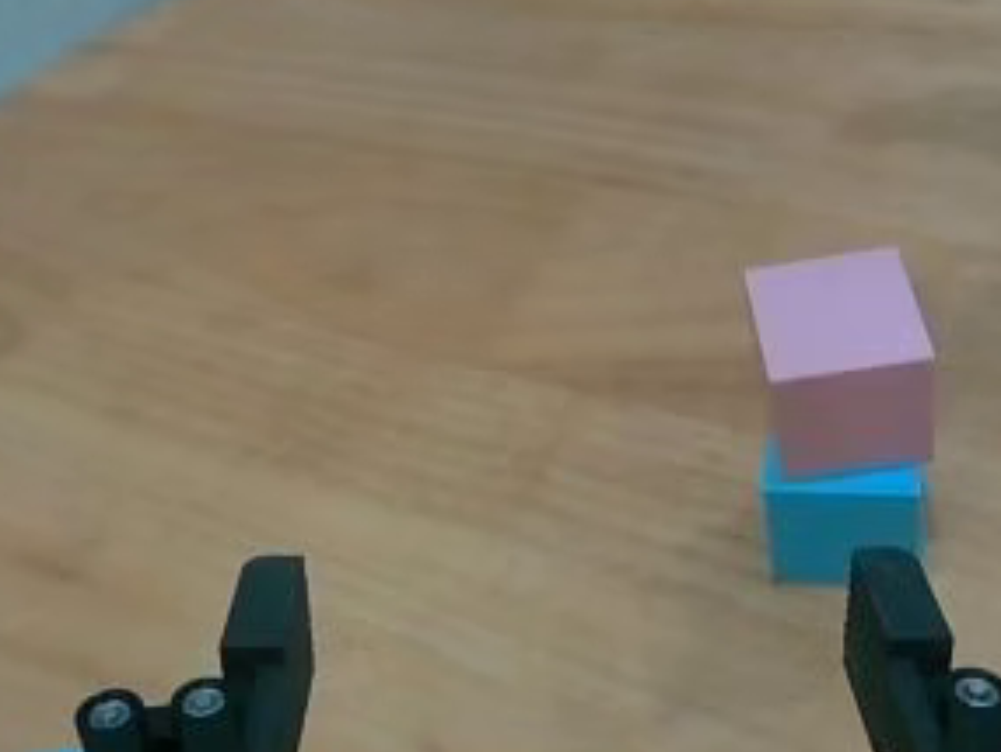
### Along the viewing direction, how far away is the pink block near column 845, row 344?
250 mm

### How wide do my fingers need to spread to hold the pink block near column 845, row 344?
30 mm

